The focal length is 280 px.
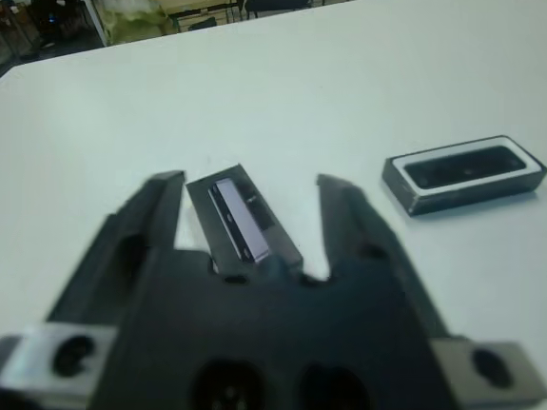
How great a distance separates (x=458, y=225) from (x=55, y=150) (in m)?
0.46

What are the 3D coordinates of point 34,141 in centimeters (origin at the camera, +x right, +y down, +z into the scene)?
(-34.1, -9.1, 37.5)

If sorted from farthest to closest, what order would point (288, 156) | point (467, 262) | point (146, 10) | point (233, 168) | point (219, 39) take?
point (146, 10) → point (219, 39) → point (288, 156) → point (233, 168) → point (467, 262)

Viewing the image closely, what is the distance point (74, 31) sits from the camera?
3244mm

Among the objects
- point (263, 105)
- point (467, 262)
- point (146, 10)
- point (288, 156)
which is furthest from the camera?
point (146, 10)

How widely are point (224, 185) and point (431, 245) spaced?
0.542 ft

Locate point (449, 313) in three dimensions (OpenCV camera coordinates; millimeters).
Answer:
(111, 69, 185)

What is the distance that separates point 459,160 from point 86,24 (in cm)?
438.4

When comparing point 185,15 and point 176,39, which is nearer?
point 176,39

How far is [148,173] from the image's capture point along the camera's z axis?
30.5 centimetres

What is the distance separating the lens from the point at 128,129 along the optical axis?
36.9 cm

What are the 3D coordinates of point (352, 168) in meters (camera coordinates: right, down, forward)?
(0.076, -0.035, 0.276)

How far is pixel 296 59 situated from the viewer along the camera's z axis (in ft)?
1.48

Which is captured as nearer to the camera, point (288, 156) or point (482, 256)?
point (482, 256)

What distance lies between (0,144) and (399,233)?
0.54 meters

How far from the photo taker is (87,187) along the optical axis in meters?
0.30

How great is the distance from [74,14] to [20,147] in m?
4.05

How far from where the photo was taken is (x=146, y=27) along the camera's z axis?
2.03 metres

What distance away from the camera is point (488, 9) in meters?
0.50

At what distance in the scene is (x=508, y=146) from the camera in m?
0.25

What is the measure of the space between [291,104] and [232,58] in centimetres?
19.4

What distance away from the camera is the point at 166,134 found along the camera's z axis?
35.1cm

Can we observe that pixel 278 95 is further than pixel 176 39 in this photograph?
No
